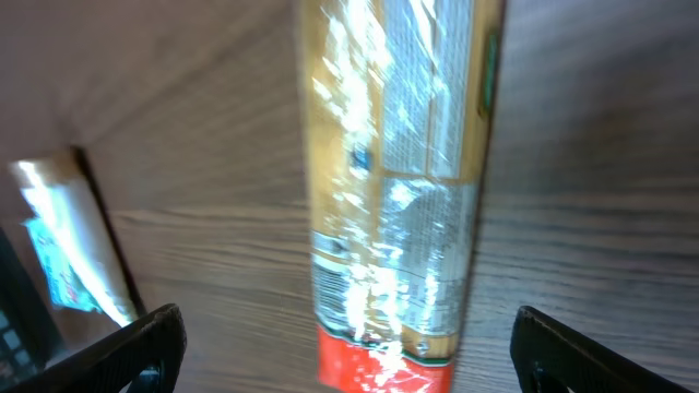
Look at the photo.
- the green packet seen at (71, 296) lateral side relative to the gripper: left
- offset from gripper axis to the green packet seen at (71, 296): left 316 millimeters, then down 201 millimeters
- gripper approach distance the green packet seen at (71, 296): 243 millimeters
